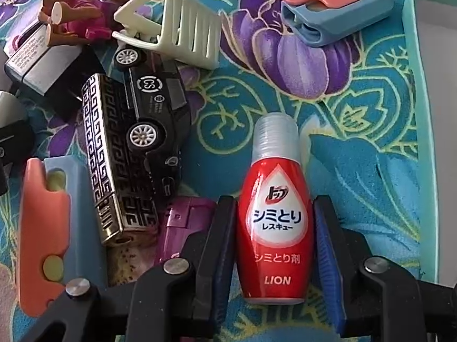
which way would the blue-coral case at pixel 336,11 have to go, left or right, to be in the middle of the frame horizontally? left
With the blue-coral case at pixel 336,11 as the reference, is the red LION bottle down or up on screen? down
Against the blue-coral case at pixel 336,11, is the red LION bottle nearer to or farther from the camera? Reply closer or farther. closer
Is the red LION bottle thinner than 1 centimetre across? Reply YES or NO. NO
